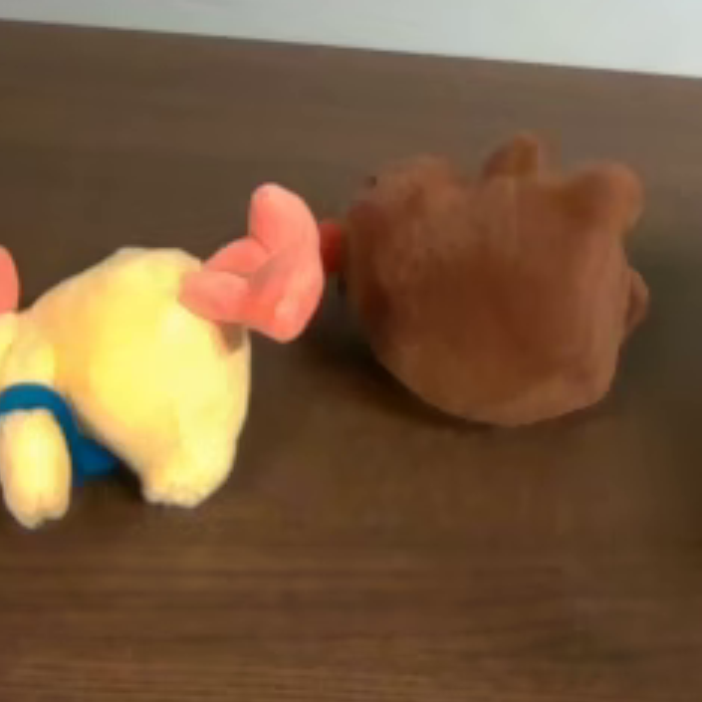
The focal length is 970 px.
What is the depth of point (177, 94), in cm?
55.8
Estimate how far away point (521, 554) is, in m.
0.307
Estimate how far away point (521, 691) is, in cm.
26.7
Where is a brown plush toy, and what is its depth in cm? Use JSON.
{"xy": [491, 285], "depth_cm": 32.6}
